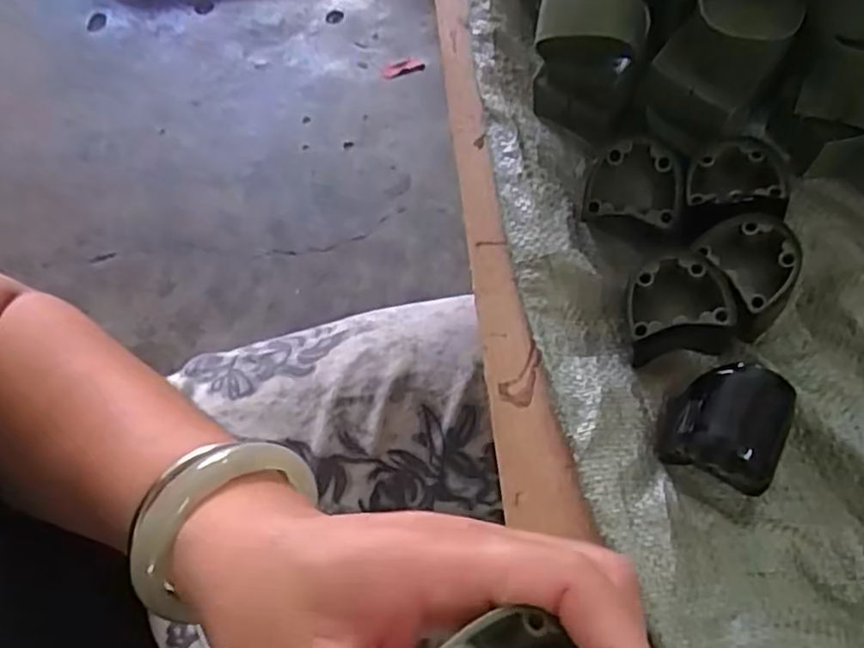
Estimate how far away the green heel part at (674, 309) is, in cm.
30.1
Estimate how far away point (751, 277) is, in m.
0.29
